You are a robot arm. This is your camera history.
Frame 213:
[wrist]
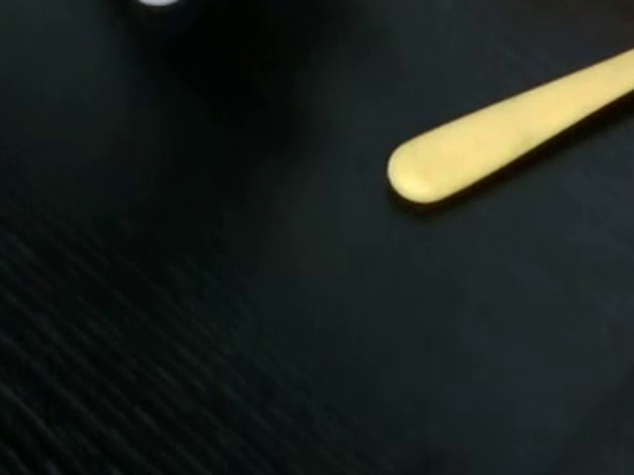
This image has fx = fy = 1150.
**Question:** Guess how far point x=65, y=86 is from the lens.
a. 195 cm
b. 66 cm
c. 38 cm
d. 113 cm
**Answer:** c

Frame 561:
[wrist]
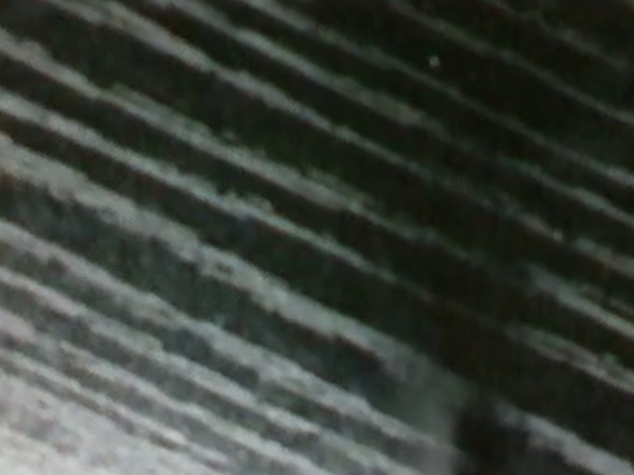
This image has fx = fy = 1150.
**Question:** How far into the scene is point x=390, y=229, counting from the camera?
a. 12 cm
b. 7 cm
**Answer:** a

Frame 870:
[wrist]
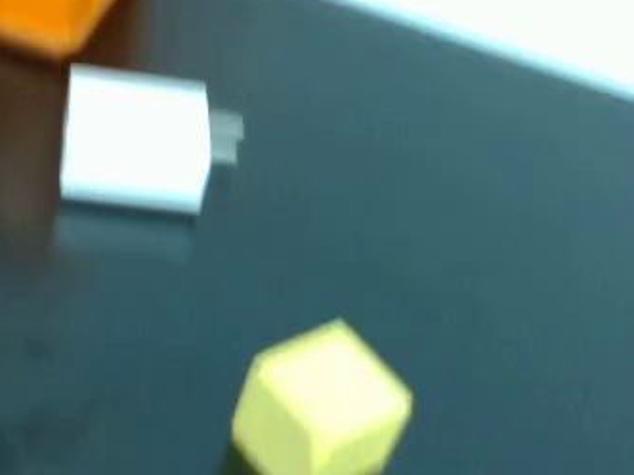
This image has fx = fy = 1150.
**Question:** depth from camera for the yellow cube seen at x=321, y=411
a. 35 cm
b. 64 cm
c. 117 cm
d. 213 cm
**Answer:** a

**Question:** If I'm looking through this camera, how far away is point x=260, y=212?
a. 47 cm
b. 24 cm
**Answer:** a

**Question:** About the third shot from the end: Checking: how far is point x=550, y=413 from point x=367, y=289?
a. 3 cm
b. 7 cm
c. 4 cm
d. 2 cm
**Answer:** b

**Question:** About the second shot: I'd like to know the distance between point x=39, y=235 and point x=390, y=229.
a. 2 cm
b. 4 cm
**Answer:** b

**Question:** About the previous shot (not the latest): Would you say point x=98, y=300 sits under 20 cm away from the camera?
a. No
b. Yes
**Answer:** b

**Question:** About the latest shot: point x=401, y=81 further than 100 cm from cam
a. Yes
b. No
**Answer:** b

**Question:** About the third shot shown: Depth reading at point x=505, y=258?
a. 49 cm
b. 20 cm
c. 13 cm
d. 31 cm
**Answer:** a

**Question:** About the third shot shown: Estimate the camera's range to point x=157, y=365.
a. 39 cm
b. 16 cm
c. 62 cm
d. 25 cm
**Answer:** a

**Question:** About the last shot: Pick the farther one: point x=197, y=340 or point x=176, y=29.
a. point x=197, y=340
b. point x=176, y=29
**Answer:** b

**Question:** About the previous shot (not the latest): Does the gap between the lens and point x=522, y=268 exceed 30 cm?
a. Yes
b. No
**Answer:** b

